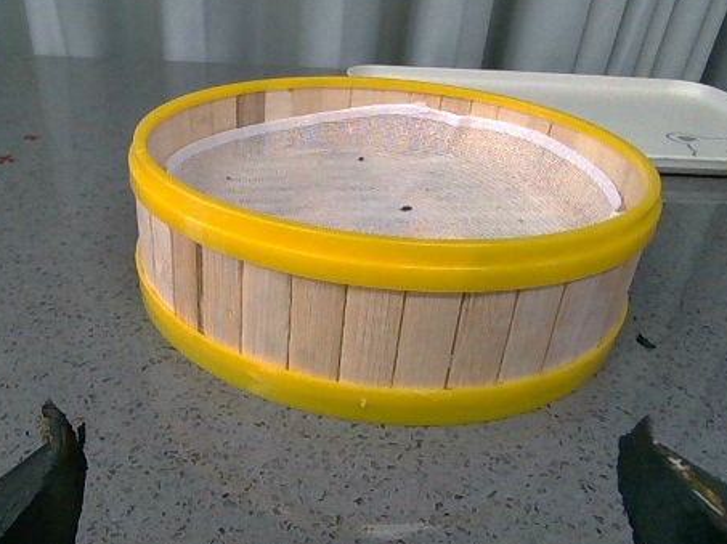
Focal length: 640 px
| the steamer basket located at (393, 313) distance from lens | 19.5 centimeters |
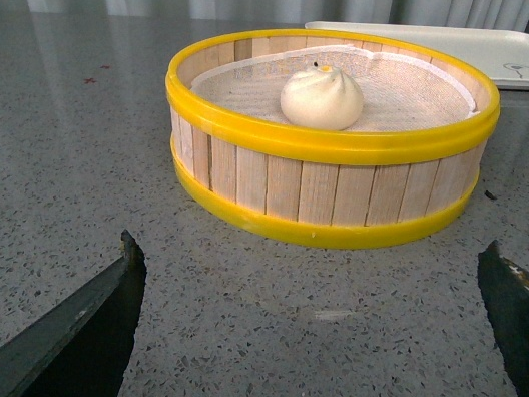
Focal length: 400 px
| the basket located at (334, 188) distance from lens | 19.6 centimeters |
